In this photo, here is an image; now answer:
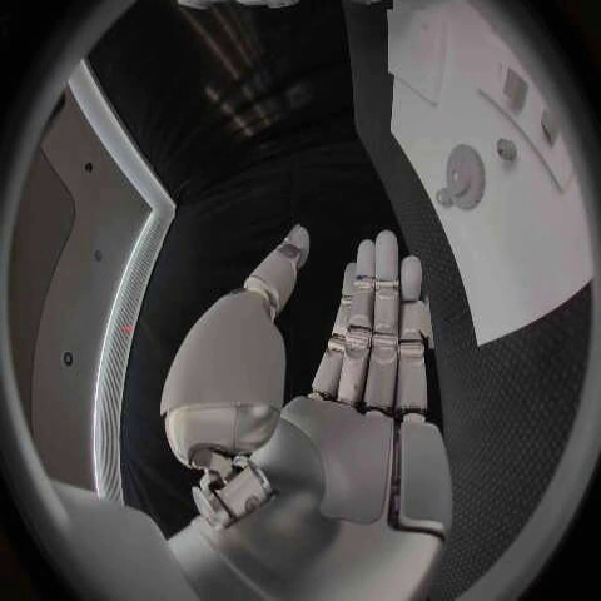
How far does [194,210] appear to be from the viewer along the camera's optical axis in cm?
122.1

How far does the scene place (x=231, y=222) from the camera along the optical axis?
103.8 cm

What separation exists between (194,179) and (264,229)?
0.97 metres

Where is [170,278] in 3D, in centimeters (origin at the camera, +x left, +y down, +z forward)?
(101.1, -13.6, 106.4)

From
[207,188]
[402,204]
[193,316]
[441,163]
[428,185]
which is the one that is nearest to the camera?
[441,163]

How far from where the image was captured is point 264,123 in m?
0.93

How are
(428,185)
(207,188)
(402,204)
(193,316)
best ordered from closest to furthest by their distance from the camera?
1. (428,185)
2. (402,204)
3. (193,316)
4. (207,188)

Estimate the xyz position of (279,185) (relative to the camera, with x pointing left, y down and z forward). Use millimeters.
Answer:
(156, -607, 1023)

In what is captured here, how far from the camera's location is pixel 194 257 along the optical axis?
1044 mm

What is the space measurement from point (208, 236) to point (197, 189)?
1.988 feet

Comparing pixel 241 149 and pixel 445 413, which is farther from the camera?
pixel 241 149

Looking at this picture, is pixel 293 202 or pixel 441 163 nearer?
pixel 441 163

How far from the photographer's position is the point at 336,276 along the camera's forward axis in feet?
2.53

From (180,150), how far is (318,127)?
1.12 m

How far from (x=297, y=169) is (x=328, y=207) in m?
0.38

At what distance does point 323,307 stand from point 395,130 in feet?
1.92

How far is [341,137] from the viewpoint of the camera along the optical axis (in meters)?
1.00

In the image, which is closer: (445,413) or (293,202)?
(445,413)

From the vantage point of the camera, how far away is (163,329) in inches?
37.44

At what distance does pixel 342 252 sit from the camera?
0.80 metres

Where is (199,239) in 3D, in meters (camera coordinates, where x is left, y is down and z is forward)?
(0.759, -0.358, 1.081)

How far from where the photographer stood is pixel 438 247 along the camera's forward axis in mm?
227

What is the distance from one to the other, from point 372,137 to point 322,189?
54.0cm
